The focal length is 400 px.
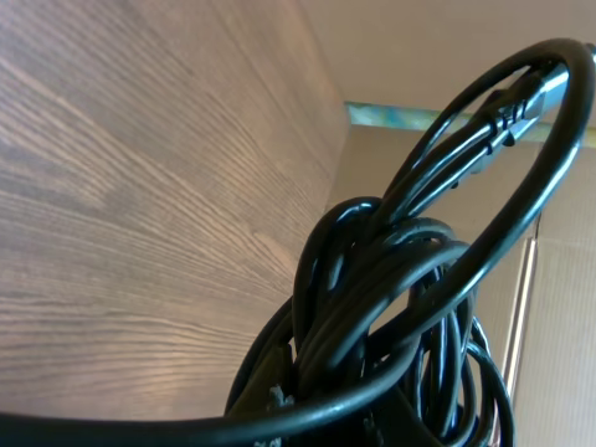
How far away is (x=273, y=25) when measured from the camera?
2.031 ft

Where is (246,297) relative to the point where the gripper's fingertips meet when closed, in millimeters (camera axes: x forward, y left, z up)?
(591, 92, -90)

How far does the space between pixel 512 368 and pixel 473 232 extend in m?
0.263

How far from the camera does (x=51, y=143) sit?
359 millimetres

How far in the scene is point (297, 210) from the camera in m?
0.805

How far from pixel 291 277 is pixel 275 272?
0.078m

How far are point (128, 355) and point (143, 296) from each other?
0.229ft

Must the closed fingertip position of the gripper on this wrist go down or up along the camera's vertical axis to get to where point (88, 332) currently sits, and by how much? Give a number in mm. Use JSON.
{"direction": "down", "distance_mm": 76}

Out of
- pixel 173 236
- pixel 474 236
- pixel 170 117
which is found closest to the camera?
pixel 170 117

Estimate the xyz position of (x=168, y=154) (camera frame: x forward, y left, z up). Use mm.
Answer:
(479, 148, 79)

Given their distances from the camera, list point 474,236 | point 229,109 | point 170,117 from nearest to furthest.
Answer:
point 170,117 < point 229,109 < point 474,236

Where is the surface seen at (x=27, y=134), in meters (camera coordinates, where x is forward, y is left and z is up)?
(0.341, 0.216, 0.071)

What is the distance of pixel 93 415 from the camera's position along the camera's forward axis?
450 millimetres

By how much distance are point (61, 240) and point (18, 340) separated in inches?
3.58

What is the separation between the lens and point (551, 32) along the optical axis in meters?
0.569

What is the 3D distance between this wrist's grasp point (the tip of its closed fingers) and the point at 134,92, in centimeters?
40.6

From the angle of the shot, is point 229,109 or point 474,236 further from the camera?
point 474,236

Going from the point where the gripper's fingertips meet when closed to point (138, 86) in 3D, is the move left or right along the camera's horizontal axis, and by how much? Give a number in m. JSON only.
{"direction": "left", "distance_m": 0.170}

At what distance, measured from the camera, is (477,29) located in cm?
60.9

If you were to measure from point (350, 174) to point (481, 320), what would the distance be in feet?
1.407

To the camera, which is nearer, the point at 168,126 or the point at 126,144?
the point at 126,144

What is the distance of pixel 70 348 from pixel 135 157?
200mm

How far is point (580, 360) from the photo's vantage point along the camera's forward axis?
0.648 metres

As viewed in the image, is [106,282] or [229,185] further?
[229,185]

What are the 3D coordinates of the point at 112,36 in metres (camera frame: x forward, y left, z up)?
(0.391, 0.173, 0.175)

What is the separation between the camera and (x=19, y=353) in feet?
1.204

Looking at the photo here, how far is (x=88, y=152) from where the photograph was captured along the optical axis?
0.391m
